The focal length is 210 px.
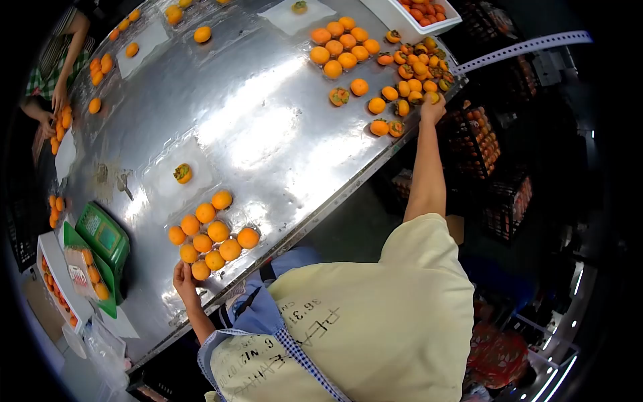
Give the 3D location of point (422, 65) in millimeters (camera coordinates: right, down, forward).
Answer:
(309, -398, 463)

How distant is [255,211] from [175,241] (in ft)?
0.72

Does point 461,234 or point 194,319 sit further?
point 461,234

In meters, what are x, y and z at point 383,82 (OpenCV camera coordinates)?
(0.189, -0.341, 0.509)

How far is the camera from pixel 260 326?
225mm

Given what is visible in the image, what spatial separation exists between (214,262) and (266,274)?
14.0cm

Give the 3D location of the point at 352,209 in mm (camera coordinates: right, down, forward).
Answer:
(232, 69, 1379)

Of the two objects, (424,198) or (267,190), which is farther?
(267,190)

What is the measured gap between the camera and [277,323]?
0.21 meters

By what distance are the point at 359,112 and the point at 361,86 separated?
72 millimetres

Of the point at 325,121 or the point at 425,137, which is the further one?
the point at 325,121

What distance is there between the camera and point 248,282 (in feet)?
1.32

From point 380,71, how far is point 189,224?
2.169ft

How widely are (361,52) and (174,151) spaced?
56.1 centimetres

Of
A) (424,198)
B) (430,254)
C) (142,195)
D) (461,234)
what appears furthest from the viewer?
(461,234)

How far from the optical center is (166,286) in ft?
1.46

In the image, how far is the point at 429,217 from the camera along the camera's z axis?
280 millimetres

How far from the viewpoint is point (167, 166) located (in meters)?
0.41

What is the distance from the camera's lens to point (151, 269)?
42.8 centimetres

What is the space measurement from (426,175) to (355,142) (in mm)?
215

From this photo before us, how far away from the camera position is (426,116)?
1.411 ft

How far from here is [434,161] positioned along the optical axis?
37.9 cm

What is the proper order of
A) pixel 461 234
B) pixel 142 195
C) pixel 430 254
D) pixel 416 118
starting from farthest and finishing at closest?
pixel 461 234
pixel 416 118
pixel 142 195
pixel 430 254
